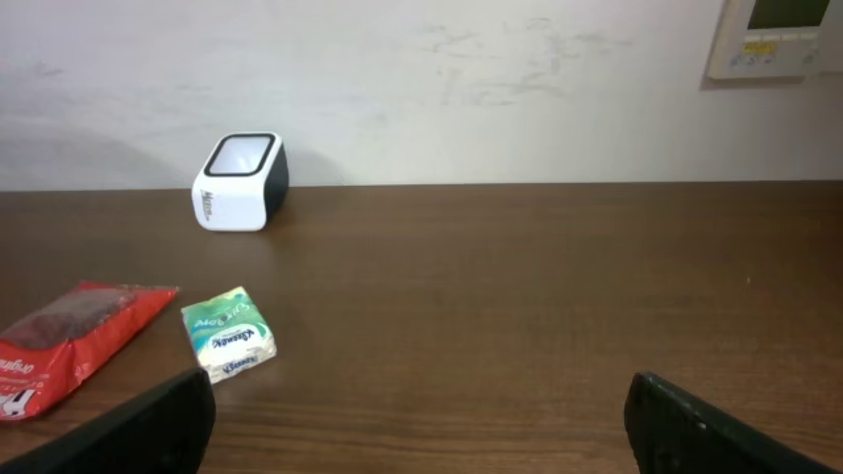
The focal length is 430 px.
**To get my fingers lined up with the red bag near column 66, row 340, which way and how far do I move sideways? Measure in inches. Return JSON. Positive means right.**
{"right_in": -10.2}

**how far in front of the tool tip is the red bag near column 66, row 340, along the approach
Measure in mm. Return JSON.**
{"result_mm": 178}

